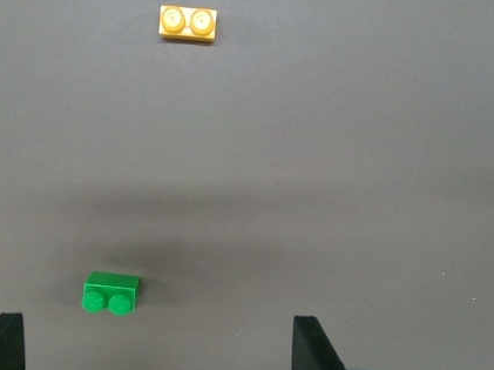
> Tell me the width of the yellow block near [183, 24] in the real world.
0.033 metres or so.
> I'm about to grab the green two-stud brick near [113, 291]. How wide is it?
0.065 metres wide.
> What is the direct line distance between the green two-stud brick near [113, 291] and the yellow block near [183, 24]?
Approximately 0.321 metres.
> What's the camera depth reading for the yellow block near [183, 24]?
Close to 0.491 metres.
> longest dimension the yellow block near [183, 24]
I'd guess 0.059 metres.
> The green two-stud brick near [113, 291] is how far from the camera?
The depth is 0.543 metres.
